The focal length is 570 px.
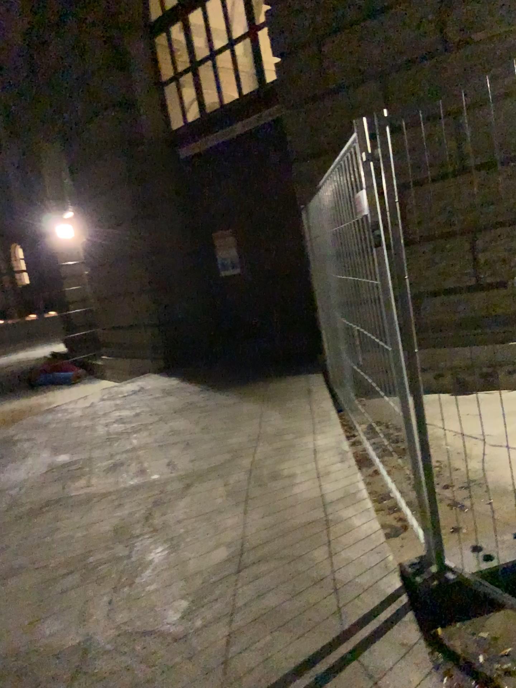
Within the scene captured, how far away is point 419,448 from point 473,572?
50 centimetres

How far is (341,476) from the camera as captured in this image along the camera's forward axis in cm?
350

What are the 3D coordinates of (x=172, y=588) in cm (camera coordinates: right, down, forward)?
(-39, 115, 262)

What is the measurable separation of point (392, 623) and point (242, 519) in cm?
115

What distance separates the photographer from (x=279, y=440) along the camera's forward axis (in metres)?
4.26

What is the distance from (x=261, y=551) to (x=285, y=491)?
62 cm

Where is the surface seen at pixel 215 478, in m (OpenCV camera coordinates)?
(-0.27, 0.93, 3.75)

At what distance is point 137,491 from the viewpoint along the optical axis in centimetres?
376

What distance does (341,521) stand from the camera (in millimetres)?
2949

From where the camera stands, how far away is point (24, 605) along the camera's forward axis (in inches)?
107

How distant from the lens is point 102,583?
2766 mm

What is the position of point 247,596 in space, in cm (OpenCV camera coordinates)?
(-4, 111, 245)

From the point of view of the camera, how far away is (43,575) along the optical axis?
2945mm

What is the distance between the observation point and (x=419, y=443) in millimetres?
2305

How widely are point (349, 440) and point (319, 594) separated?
1.69 m

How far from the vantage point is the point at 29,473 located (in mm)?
4516
